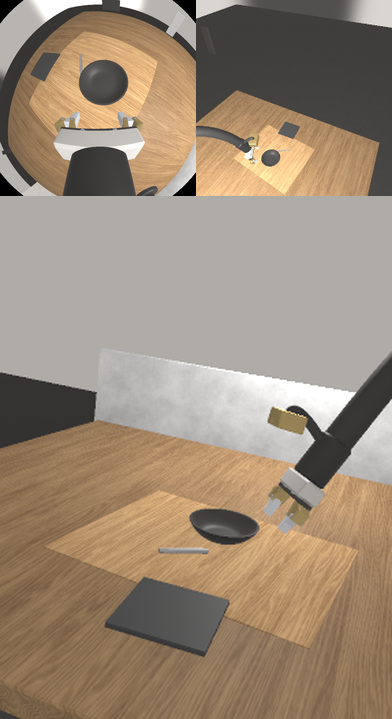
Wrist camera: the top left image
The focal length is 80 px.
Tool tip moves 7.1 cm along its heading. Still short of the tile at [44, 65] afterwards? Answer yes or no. Yes
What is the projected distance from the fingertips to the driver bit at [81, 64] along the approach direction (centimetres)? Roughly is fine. 9 cm
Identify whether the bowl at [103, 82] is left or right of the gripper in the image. Right
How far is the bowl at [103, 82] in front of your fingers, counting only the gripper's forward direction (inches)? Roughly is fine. 2 in
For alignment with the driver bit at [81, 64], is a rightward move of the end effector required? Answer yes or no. No
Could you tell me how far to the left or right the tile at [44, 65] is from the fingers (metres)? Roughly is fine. 0.18 m left
